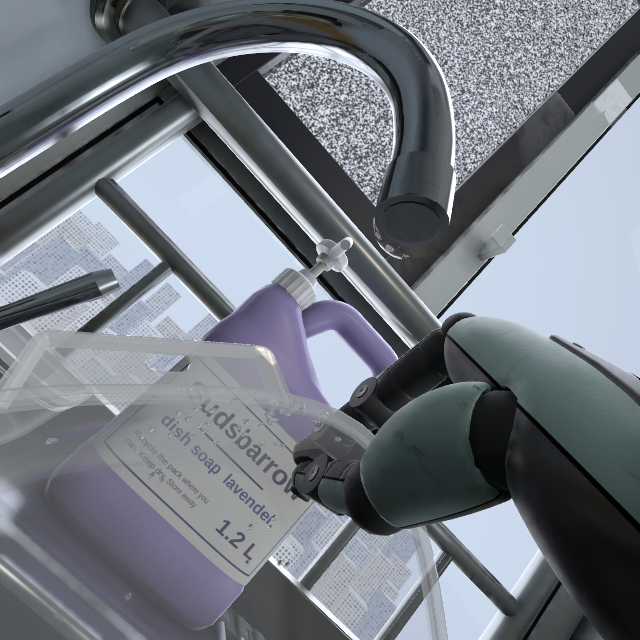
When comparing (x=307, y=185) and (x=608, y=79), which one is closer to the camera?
(x=307, y=185)

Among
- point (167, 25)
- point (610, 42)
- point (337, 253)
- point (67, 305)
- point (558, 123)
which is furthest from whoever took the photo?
point (610, 42)

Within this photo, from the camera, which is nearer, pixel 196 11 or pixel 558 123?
pixel 196 11

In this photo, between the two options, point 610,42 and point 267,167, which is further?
point 610,42

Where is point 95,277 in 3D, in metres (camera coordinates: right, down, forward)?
(-0.108, -0.020, 0.183)

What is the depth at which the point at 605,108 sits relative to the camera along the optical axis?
719 millimetres

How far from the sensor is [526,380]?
0.235 ft

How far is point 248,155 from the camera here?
0.464m

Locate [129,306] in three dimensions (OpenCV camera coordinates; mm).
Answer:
(-223, -16, 448)

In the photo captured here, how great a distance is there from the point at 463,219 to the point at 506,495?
638 millimetres

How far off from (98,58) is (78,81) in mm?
16

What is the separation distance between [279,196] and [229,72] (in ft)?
0.783

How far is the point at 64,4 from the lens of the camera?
403 mm

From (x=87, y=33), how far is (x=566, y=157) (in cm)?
75.3

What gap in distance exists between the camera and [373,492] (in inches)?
3.46

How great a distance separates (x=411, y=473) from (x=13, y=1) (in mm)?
540

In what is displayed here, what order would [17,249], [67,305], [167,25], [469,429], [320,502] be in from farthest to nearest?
1. [17,249]
2. [167,25]
3. [67,305]
4. [320,502]
5. [469,429]

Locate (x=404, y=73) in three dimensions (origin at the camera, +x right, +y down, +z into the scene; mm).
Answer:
(36, -104, 161)

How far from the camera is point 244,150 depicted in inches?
18.24

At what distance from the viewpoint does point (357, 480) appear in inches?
3.77

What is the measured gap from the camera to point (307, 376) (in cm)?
31.0

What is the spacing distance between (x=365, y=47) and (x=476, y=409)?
0.181 m

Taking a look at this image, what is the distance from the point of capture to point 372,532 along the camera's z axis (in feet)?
0.308
